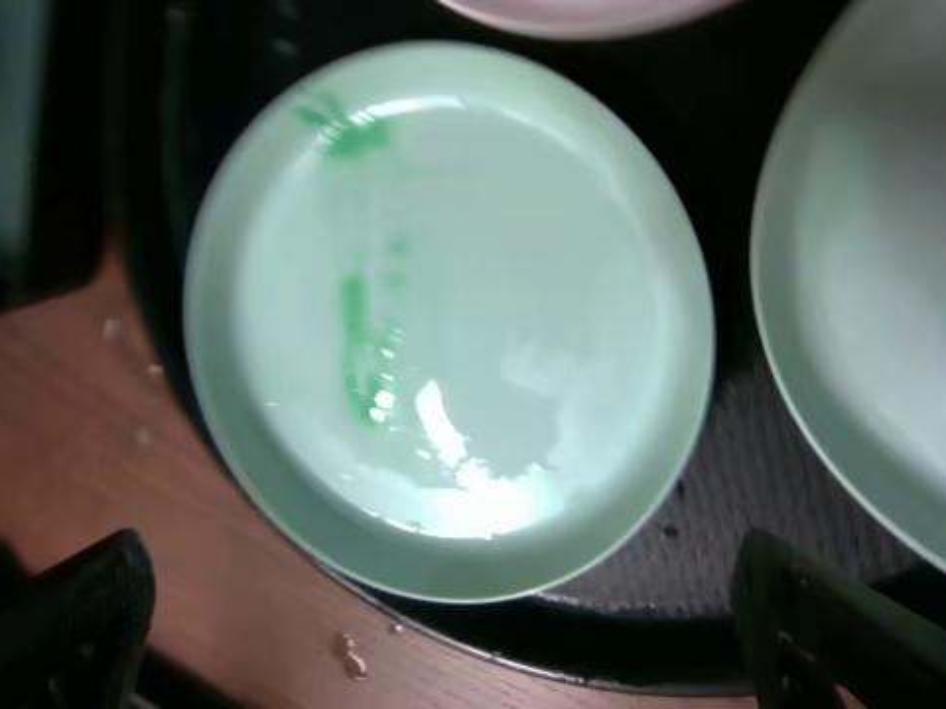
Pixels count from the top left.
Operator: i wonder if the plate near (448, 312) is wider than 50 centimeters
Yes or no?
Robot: No.
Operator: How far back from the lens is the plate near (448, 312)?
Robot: 22.8 centimeters.
